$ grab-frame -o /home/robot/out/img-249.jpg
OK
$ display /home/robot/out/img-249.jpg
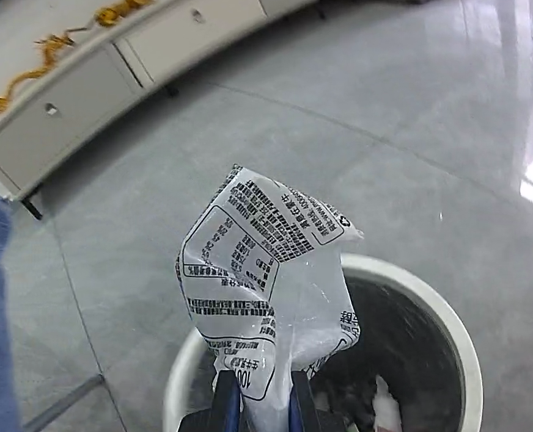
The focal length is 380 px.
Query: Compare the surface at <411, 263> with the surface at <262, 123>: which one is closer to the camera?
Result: surface at <411, 263>
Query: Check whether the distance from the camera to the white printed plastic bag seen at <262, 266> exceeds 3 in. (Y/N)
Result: Y
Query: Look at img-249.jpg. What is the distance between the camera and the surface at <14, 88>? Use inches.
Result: 45.8
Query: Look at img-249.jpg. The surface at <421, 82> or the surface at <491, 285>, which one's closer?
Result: surface at <491, 285>
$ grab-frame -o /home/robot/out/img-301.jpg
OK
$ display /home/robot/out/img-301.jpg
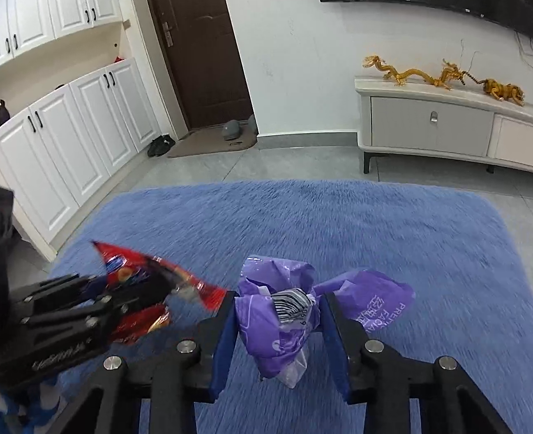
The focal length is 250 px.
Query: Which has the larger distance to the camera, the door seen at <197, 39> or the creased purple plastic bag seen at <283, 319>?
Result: door
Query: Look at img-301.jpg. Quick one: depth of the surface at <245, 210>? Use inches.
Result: 10.6
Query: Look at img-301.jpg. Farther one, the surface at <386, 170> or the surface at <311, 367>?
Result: surface at <386, 170>
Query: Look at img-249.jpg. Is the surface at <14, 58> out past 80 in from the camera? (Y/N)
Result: N
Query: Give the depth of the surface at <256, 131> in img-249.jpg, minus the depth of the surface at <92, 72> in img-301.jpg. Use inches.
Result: -14.7
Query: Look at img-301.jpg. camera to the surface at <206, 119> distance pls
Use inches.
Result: 85.2
